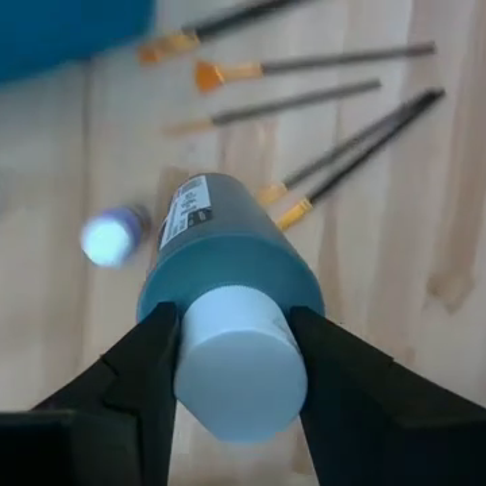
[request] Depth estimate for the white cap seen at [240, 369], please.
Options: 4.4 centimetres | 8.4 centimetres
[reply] 8.4 centimetres
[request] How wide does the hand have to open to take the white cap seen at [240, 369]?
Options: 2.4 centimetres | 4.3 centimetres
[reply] 2.4 centimetres
